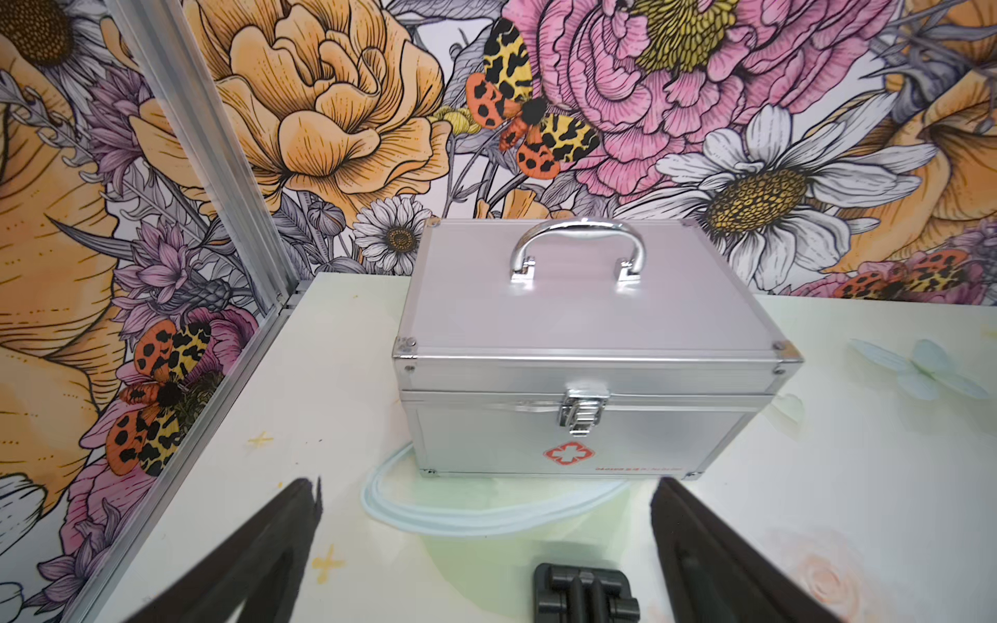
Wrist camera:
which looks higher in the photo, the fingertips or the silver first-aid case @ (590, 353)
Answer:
The silver first-aid case @ (590, 353)
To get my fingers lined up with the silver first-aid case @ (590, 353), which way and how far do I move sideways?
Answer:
Right 63 mm
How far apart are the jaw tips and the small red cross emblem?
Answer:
217 mm
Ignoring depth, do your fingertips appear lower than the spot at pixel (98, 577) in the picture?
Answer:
Nope
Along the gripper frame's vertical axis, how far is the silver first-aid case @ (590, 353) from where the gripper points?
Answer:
Down 36 mm
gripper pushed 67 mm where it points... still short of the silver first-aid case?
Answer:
Yep
